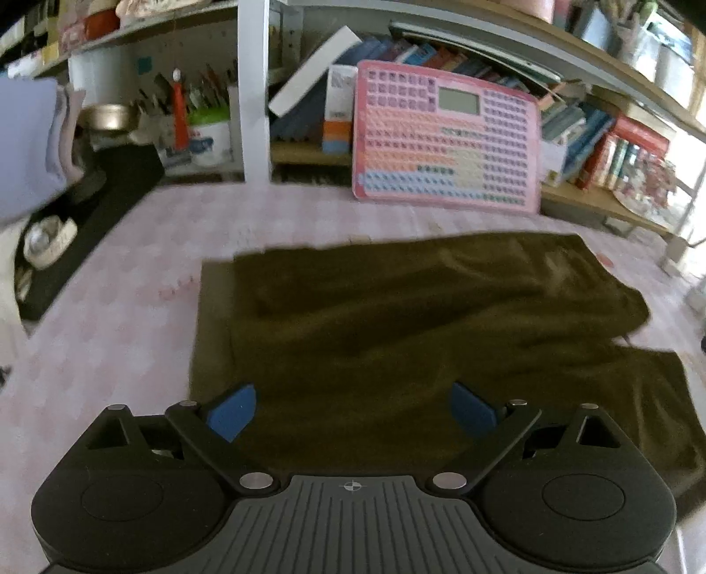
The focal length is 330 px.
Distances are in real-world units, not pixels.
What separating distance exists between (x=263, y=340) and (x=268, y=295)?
0.041 m

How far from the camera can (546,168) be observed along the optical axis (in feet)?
1.601

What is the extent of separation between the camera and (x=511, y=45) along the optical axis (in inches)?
16.32

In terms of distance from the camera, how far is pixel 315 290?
10.34 inches

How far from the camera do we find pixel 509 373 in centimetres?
22.9

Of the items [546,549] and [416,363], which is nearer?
[546,549]

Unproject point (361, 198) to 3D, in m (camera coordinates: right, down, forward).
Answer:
(0.010, -0.147, 0.442)

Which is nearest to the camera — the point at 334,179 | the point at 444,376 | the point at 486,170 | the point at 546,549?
the point at 546,549

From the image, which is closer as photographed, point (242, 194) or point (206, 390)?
point (206, 390)

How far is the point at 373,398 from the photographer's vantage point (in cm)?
20.1

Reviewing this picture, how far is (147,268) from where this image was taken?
314 millimetres

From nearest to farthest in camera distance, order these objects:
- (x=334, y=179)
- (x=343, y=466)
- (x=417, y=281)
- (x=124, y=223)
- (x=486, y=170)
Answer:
(x=343, y=466)
(x=417, y=281)
(x=124, y=223)
(x=486, y=170)
(x=334, y=179)

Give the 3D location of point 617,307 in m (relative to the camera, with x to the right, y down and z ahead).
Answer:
(0.312, 0.004, 0.301)

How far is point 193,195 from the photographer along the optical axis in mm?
439

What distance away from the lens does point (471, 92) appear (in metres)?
0.407

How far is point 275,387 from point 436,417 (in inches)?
4.17

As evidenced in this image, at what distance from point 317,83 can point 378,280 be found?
356 millimetres

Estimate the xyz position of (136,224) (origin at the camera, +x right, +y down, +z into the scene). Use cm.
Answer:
(-30.4, -11.2, 37.8)

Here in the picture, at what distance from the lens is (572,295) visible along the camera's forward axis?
0.292m

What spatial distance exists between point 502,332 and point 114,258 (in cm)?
42.3

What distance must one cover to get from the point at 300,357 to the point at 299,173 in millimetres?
405

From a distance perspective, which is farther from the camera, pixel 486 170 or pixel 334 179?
pixel 334 179

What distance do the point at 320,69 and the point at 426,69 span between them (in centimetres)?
15.8
